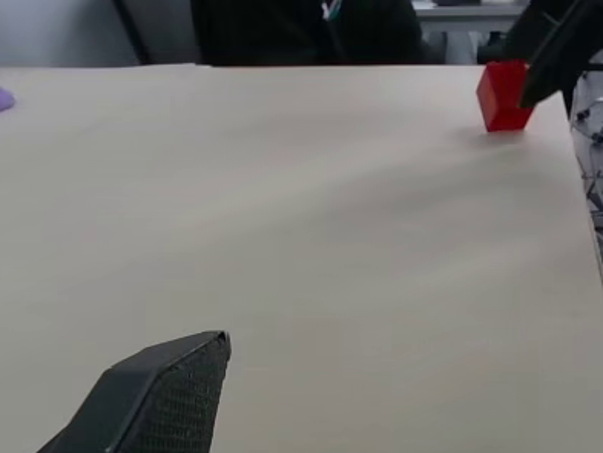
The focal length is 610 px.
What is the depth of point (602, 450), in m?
0.193
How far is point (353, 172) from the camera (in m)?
0.408
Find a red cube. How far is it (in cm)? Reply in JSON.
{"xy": [502, 97], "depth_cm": 42.7}
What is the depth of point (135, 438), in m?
0.067
